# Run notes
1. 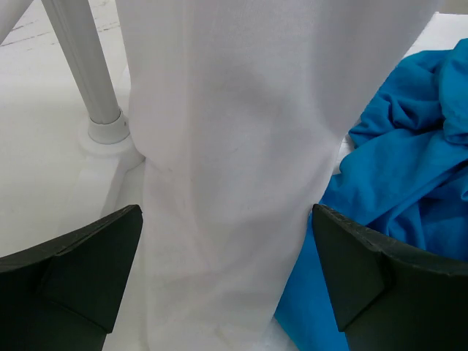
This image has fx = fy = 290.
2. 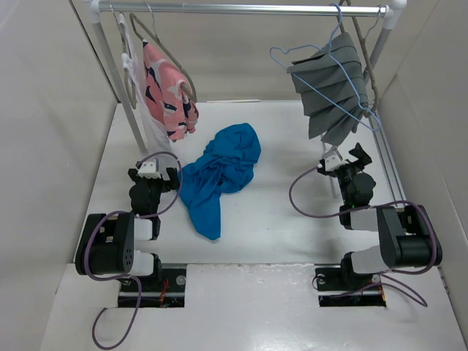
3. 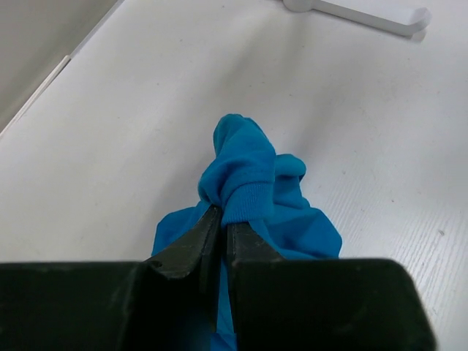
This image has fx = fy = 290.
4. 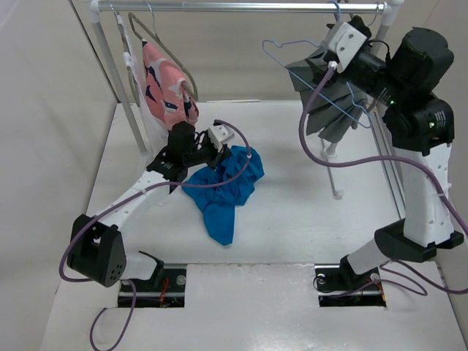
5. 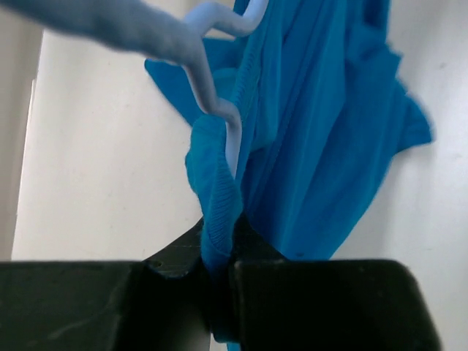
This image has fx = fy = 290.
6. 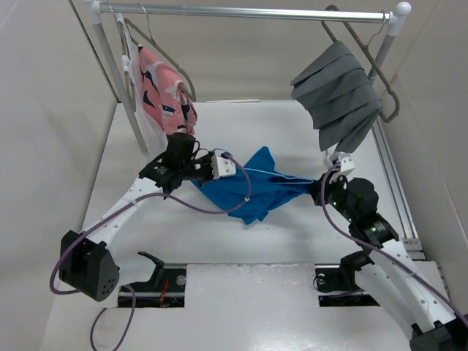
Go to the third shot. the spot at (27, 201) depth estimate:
0.38 m.
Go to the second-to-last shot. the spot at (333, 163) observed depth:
0.26 m.
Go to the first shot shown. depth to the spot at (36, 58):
0.34 m.
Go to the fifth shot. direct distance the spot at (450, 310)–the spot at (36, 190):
0.58 m.
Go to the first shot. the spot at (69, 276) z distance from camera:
0.09 m.
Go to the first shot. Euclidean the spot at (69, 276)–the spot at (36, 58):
0.36 m.
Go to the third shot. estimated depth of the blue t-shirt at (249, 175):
0.13 m.
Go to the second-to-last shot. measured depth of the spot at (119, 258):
0.40 m.
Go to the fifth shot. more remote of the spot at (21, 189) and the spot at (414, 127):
The spot at (21, 189).
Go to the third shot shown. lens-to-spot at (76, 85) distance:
0.44 m.
